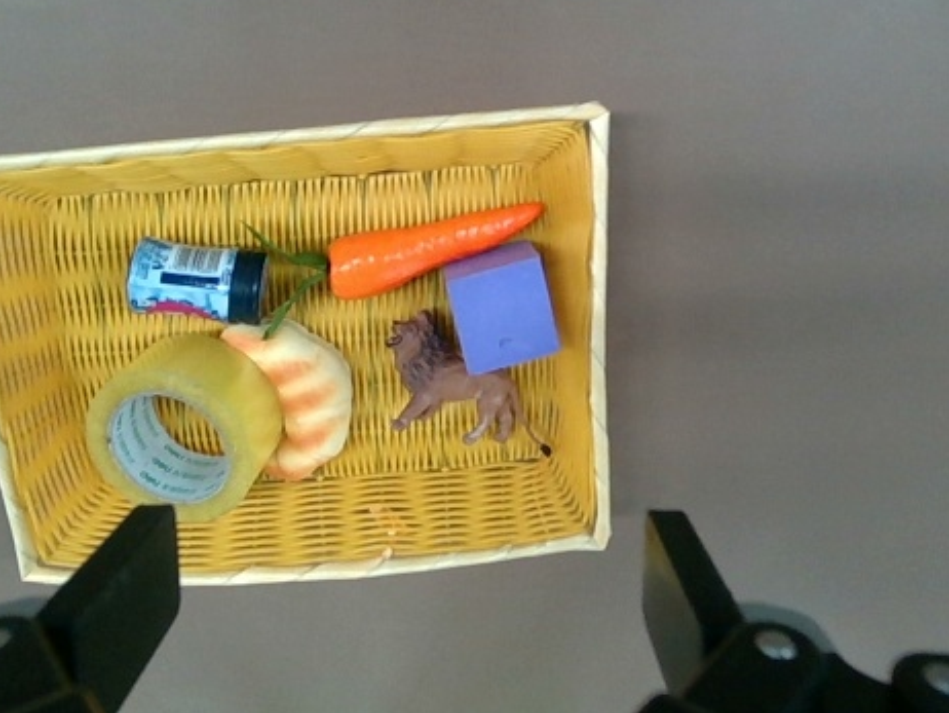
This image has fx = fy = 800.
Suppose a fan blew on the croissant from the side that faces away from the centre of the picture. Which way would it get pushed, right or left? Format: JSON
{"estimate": "right"}
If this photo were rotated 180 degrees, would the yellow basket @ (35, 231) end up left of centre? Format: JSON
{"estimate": "no"}
